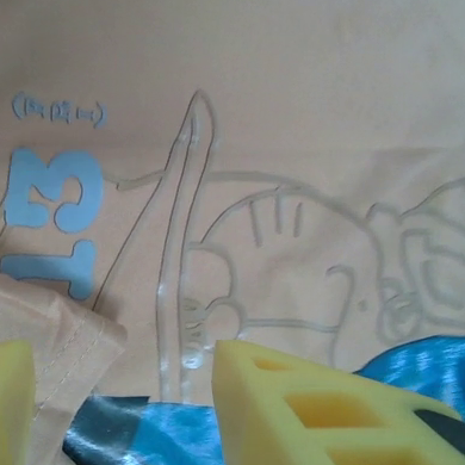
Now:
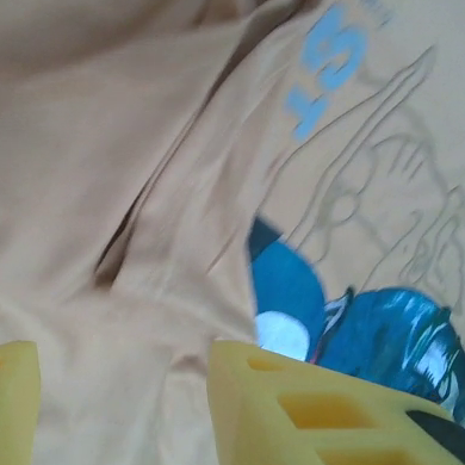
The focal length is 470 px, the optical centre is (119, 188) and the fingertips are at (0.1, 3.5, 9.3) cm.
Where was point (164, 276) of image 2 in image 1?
out of view
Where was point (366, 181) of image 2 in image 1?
[230, 277]
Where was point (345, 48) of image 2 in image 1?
[66, 180]
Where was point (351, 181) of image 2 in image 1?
[207, 290]
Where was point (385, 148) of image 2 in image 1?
[226, 226]
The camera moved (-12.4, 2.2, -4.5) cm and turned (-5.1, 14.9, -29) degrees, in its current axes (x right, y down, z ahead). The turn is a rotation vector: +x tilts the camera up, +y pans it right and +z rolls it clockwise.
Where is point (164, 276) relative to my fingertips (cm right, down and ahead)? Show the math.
In image 1: out of view, so can't triangulate
Depth by eye ≈ 17.7 cm
Right of the camera = (x − centre x) × depth / focal length = (164 − 119) × 17.7 / 470 = 1.7 cm
Down from the camera = (y − centre y) × depth / focal length = (276 − 188) × 17.7 / 470 = 3.3 cm
Offset = (right, down, depth) − fingertips = (1.7, 3.3, 17.7) − (0.1, 3.5, 9.3) = (1.6, -0.2, 8.4) cm
Between the fingers? no
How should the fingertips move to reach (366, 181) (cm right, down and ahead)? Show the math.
In image 1: (230, 277)
Lens distortion: small
With the camera's turn undone = (230, 277) rotated by (5.1, -14.9, 29) degrees = (65, 246)
Shift in x = 65 − 366 = -301 px
Pixels from centre = 65 − 119 = -54 px
Depth = (focal length × move right − pixels from centre × move ahead) / shift = (470 × (-12.4) − (-54) × (-4.5)) / (-301) = (-5828 − 243) / (-301) = -6071 / (-301) = 20.2 cm
Right of the camera = (x − centre x) × depth / focal length = (366 − 119) × 20.2 / 470 = 10.6 cm
Down from the camera = (y − centre y) × depth / focal length = (181 − 188) × 20.2 / 470 = -0.3 cm
Offset = (right, down, depth) − fingertips = (10.6, -0.3, 20.2) − (0.1, 3.5, 9.3) = (10.5, -3.8, 10.9) cm
Between the fingers? no
